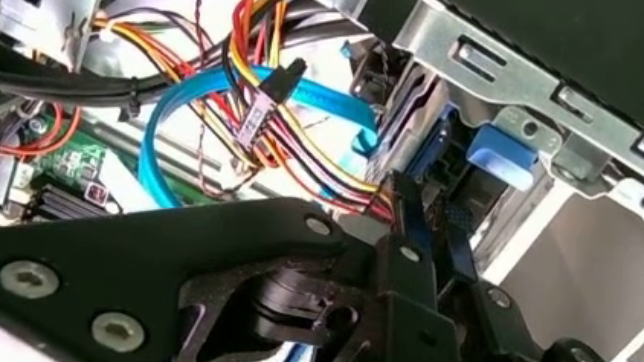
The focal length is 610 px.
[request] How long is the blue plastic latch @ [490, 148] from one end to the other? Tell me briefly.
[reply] Somewhere around 16 mm.
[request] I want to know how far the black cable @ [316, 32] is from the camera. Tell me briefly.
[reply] Close to 219 mm.
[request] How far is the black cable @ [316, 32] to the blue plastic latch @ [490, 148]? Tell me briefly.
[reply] Close to 104 mm.
